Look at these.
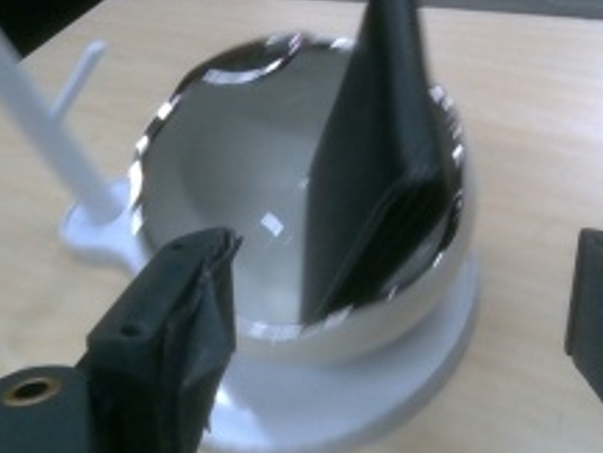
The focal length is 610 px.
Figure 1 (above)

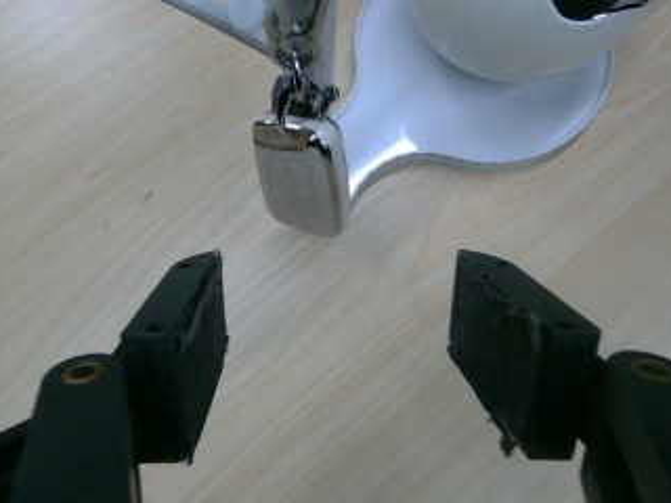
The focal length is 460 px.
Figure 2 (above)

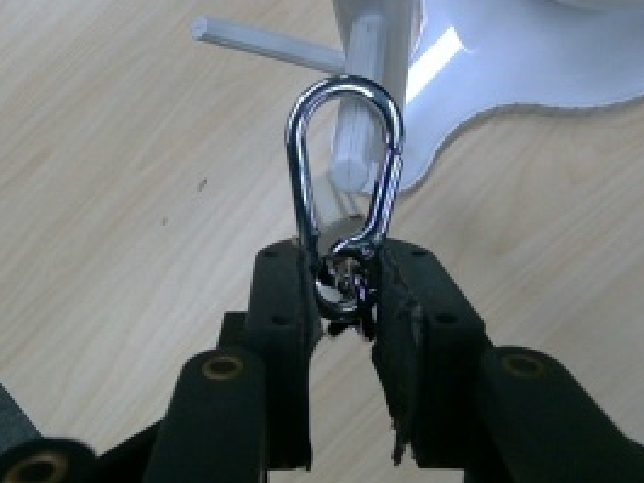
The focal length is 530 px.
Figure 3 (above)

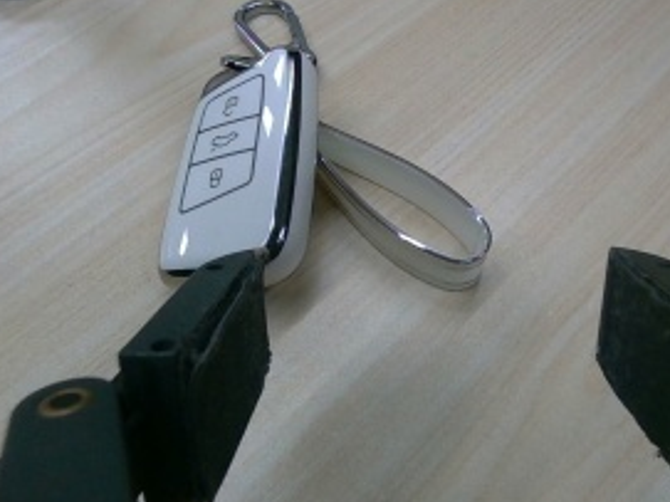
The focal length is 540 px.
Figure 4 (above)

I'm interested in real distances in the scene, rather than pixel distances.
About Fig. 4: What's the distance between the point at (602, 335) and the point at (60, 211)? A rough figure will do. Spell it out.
Six inches

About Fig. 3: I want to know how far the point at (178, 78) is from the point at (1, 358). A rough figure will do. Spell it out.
Nine inches

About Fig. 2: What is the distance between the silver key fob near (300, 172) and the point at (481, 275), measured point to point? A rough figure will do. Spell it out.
Five inches

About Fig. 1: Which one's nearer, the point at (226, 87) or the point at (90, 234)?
The point at (226, 87)

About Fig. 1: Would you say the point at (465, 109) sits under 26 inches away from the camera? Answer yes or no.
Yes

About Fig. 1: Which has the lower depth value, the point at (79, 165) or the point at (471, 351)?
The point at (471, 351)

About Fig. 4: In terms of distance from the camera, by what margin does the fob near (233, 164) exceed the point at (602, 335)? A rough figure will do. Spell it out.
Two inches

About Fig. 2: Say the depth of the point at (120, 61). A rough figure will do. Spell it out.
Twelve inches

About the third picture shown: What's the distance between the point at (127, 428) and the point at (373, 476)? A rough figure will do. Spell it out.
Six inches

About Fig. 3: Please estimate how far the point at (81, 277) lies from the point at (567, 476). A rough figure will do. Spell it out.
Thirteen inches

